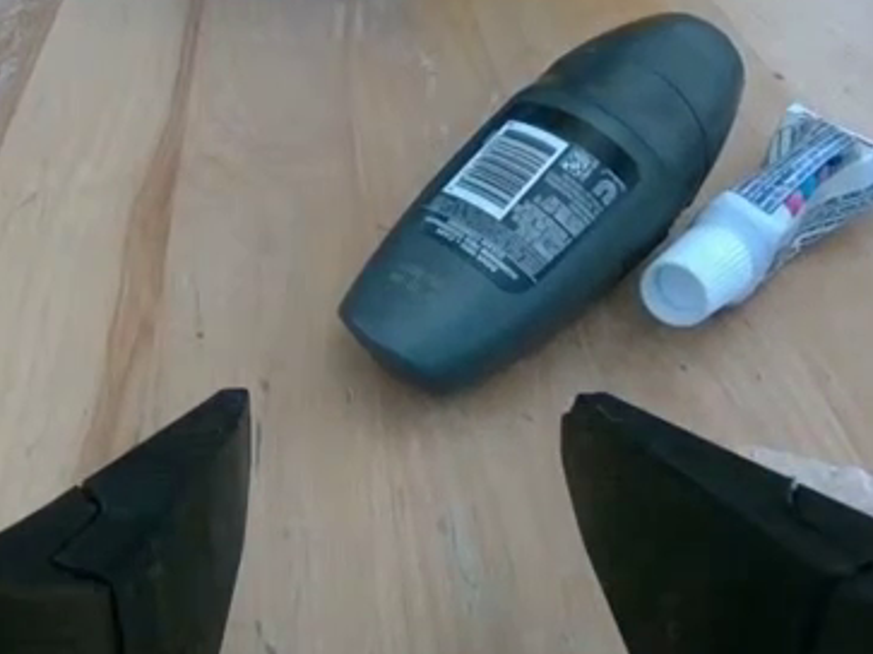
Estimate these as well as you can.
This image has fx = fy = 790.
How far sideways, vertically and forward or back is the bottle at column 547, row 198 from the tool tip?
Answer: right 3.0 cm, up 1.8 cm and forward 5.0 cm
